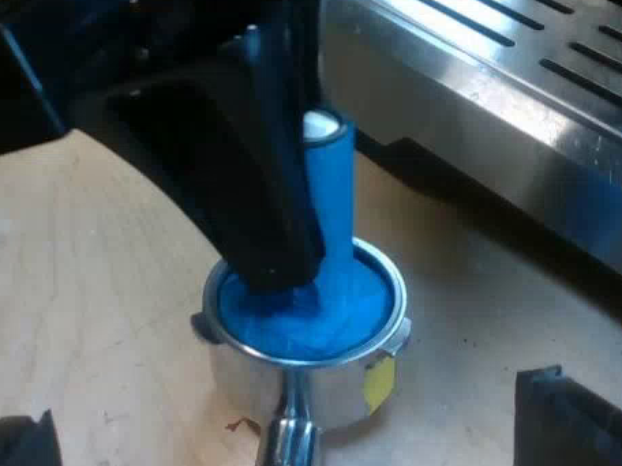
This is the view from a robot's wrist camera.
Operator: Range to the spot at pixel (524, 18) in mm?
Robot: 312 mm
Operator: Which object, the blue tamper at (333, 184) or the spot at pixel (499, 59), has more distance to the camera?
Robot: the spot at pixel (499, 59)
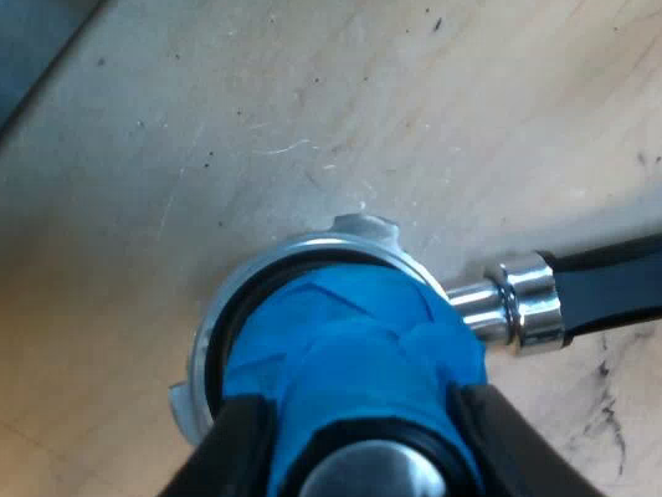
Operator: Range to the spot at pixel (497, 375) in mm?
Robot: 205 mm
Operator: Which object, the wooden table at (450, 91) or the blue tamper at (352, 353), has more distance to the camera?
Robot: the wooden table
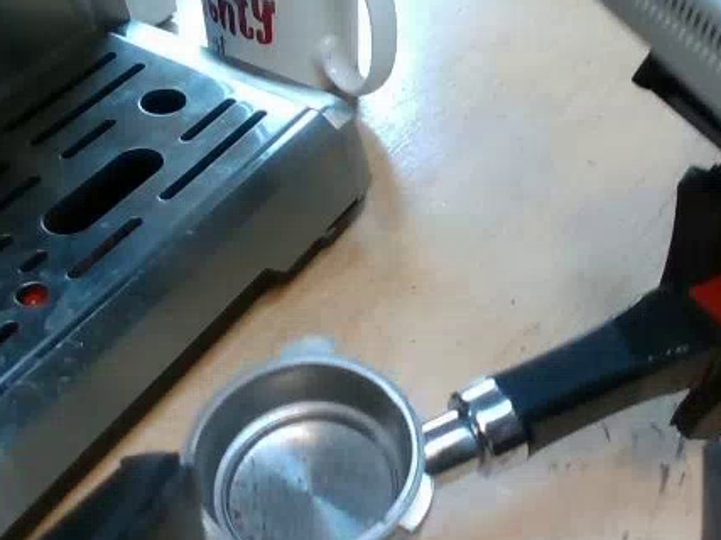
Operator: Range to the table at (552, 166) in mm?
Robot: 498 mm
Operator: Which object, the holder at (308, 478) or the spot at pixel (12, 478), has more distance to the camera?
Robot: the spot at pixel (12, 478)
